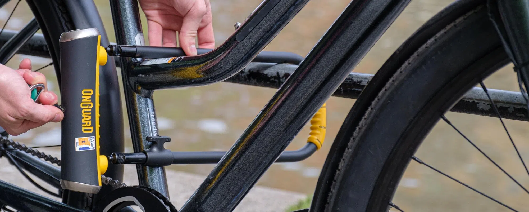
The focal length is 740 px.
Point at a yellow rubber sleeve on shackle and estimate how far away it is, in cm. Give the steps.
Position in the image: (318, 127)
Edge pixels: (315, 146), (323, 103)
Size in the image = √((323 − 315)² + (146 − 103)²) = 44 px
Physical size ≈ 5.1 cm
Depth = focal length × physical size ÷ size in the image = 740 × 5.1 ÷ 44 = 85.8 cm
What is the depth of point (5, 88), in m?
0.636
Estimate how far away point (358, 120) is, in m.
0.603
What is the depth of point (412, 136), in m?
0.593
